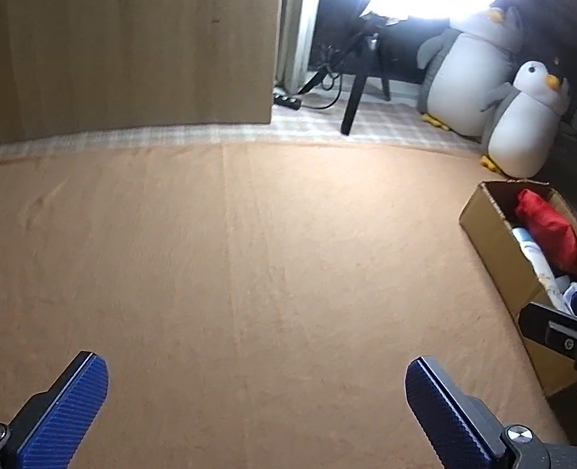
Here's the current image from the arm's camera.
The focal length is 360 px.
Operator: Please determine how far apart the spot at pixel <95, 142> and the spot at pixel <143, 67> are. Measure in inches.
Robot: about 4.9 inches
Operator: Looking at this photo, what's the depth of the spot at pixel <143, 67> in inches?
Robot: about 16.8 inches
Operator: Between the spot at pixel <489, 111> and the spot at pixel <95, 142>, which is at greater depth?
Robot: the spot at pixel <489, 111>
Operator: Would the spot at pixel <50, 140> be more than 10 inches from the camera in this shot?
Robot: yes
